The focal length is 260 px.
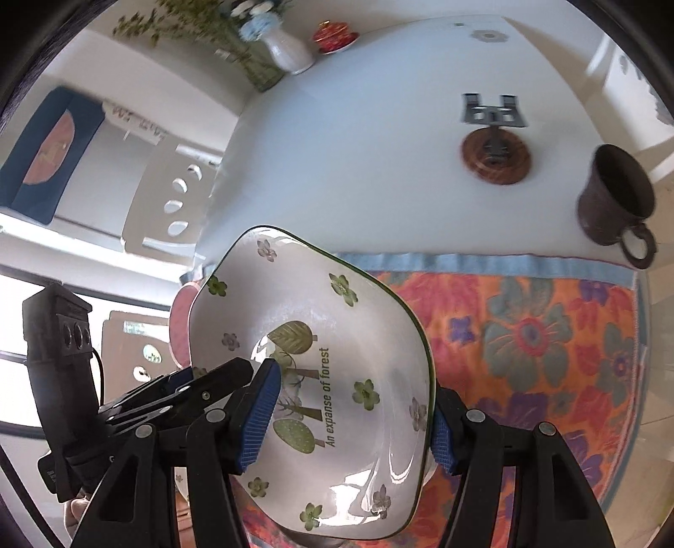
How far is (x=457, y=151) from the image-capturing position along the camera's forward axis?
0.249 m

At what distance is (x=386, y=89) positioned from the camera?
32.1 cm

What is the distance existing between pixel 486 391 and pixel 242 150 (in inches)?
24.42

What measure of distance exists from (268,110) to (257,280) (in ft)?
1.822

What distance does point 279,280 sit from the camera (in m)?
0.139

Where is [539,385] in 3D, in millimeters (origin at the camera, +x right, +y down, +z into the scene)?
(176, 78, 169)

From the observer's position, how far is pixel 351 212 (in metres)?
0.308

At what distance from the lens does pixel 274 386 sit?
109 mm

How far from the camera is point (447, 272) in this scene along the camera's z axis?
0.231 meters

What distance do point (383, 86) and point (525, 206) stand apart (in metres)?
0.307

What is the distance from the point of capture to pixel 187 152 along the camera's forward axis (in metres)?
0.553

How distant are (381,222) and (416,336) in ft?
0.707

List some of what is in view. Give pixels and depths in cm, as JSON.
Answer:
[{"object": "floral bowl", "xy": [337, 371], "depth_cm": 13.0}]

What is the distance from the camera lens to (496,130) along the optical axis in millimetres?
200

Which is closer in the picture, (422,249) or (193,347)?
(193,347)

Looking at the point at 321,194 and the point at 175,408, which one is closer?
the point at 175,408

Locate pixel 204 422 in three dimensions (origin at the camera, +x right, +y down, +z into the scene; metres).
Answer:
(-0.044, 0.041, 0.071)

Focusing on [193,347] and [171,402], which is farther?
[193,347]
